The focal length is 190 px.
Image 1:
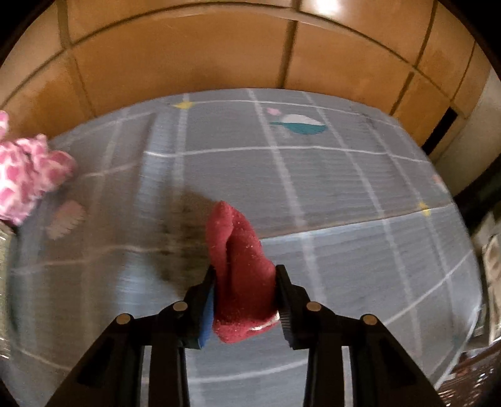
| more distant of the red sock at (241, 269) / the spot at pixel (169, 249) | The spot at pixel (169, 249) |
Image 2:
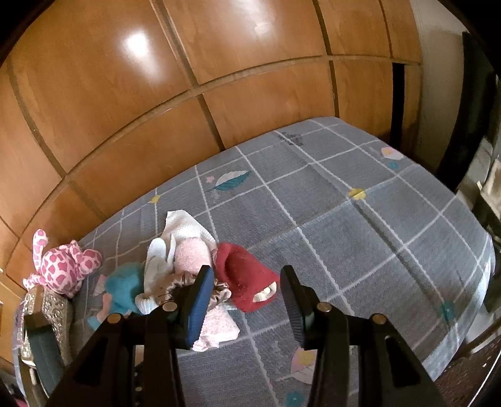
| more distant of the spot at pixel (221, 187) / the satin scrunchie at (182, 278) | The spot at pixel (221, 187) |
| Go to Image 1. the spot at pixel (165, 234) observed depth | 15.3 centimetres |
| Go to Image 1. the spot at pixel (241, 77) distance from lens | 28.9 centimetres |
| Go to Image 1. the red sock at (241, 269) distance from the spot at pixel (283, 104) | 27.4 centimetres |
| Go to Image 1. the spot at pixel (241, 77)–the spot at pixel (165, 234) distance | 31.5 centimetres |
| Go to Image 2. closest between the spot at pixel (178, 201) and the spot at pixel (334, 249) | The spot at pixel (334, 249) |
